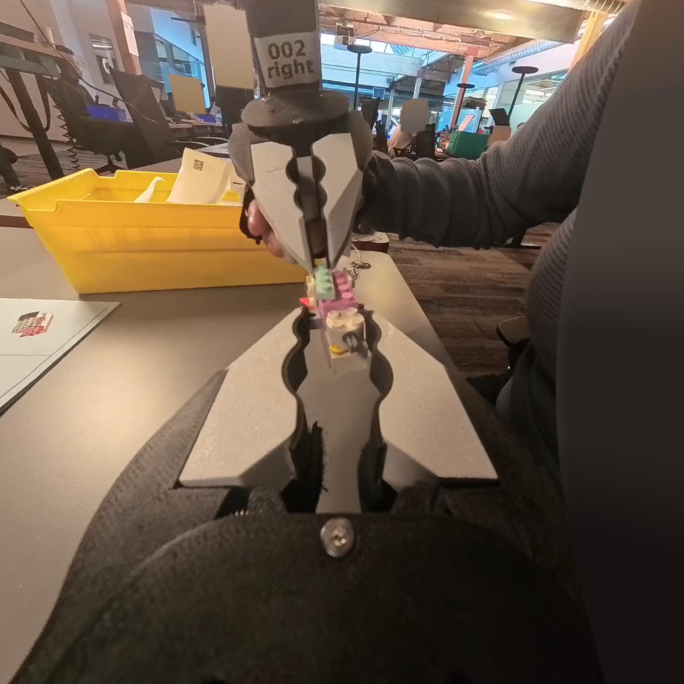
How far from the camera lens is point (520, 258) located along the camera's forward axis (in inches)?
112.67

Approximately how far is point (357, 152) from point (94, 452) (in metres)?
0.248

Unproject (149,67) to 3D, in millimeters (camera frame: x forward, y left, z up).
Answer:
(4540, 3047, 4343)

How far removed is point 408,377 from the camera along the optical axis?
0.092 meters

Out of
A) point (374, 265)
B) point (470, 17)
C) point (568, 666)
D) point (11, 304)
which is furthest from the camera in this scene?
point (470, 17)

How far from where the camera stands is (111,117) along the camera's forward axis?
2.895 metres

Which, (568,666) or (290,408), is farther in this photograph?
(290,408)

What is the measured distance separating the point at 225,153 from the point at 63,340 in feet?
5.512

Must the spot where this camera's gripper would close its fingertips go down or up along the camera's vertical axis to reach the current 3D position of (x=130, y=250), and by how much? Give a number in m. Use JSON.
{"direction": "up", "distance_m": 0.085}

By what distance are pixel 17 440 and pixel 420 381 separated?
255 mm

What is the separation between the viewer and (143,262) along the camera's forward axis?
0.325 meters

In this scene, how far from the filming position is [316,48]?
18.7 centimetres

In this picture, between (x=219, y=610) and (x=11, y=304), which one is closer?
(x=219, y=610)

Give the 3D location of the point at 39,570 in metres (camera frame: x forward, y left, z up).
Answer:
(0.134, 0.141, -0.106)

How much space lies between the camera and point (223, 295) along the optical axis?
0.359m

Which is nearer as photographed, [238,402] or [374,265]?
[238,402]

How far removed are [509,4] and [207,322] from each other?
662.5 centimetres

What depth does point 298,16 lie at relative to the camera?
0.555 ft

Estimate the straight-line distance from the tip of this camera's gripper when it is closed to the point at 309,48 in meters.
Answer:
0.178

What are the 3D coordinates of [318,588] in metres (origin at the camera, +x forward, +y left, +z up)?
(0.044, 0.004, -0.038)

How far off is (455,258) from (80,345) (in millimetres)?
2857

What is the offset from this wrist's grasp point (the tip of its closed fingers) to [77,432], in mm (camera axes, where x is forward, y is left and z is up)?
(40, 177, -76)

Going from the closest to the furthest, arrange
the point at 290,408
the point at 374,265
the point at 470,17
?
the point at 290,408 → the point at 374,265 → the point at 470,17

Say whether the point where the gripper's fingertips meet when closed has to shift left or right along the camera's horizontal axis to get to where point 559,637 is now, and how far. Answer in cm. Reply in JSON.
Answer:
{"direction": "right", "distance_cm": 3.0}

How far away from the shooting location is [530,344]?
0.305 m

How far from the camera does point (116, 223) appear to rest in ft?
0.956

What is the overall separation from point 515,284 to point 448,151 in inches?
100.93
